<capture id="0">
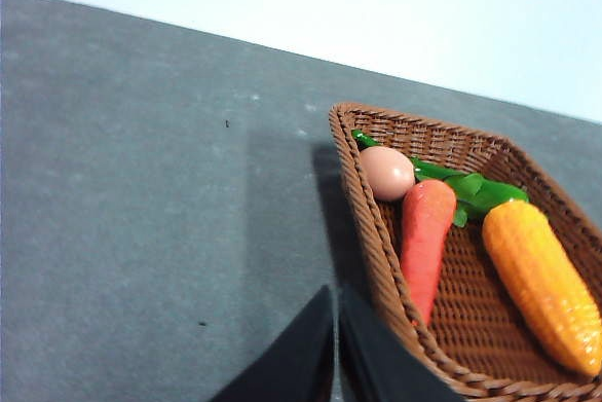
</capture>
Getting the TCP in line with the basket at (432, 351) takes 4.1 centimetres to the right and 7.0 centimetres down.
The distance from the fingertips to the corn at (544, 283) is 22.9 centimetres.
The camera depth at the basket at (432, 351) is 20.6 centimetres.
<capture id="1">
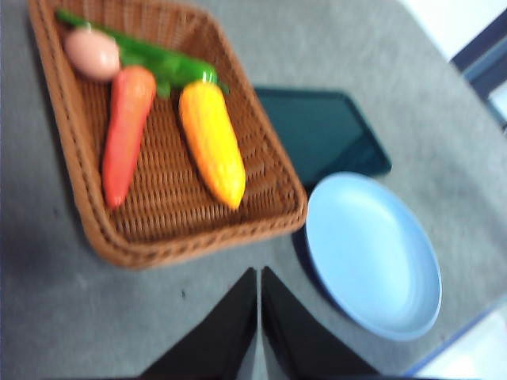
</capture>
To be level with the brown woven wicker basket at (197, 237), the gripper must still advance 14.2 centimetres.
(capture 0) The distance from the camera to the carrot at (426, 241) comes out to 31.9 centimetres.
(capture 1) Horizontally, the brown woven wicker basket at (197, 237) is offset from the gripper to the left.
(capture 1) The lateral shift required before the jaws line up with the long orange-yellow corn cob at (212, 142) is 4.7 centimetres to the left.
